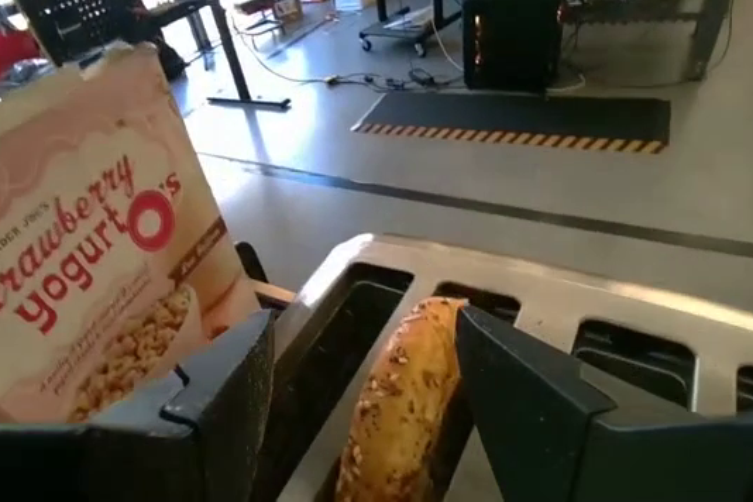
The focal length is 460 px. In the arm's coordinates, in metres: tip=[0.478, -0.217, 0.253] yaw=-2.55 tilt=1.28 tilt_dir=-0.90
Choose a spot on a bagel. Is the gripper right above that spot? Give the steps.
Bagel: at (406, 401)
Spot straight below the gripper: (401, 454)
Error right in the picture ≈ 0.005 m
Error up in the picture ≈ 0.015 m
Picture right, in the arm's axes = (cos(yaw), sin(yaw)) = (cos(-2.55), sin(-2.55)) = (-0.830, -0.558)
Picture up, in the arm's axes = (-sin(yaw), cos(yaw)) = (0.558, -0.830)
Move = error right · picture right + error up · picture up = 0.005 · (-0.830, -0.558) + 0.015 · (0.558, -0.830) = (0.004, -0.015) m
Goal = tip + move = (0.478, -0.217) + (0.004, -0.015) = (0.482, -0.232) m
Distance to move = √(0.004² + (-0.015)²) = 0.016 m
Lined up (within 0.02 m)? 0.016 < 0.02, so yes
